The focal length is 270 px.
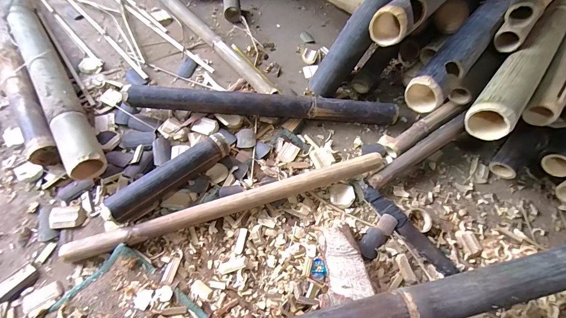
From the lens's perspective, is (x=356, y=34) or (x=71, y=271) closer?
(x=71, y=271)

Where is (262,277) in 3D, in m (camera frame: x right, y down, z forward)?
(-0.040, 0.227, 0.526)

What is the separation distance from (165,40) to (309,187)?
0.62 meters

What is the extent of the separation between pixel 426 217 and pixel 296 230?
283mm

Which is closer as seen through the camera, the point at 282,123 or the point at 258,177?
the point at 258,177

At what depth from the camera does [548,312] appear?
1.694ft

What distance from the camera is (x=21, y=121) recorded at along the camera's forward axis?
598 millimetres

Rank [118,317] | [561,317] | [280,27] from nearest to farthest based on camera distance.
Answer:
[118,317] < [561,317] < [280,27]

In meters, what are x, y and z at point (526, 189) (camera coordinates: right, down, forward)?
(0.577, 0.072, 0.651)

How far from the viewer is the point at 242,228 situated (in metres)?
0.56

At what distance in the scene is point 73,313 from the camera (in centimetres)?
46.8

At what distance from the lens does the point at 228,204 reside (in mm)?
547

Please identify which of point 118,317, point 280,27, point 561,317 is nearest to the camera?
point 118,317

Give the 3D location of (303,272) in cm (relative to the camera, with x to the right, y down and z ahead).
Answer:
(3.8, 21.6, 51.8)

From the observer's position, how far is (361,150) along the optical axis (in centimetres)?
68.2

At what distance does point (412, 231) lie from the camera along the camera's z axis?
569mm

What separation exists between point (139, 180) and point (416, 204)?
59.1 cm

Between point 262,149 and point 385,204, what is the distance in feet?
0.98

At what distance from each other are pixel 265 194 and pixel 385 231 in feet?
0.86

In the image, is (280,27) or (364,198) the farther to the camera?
(280,27)

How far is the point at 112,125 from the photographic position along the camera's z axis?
2.144 ft

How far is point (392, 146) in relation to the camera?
0.65 meters

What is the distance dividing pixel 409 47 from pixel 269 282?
0.66 meters
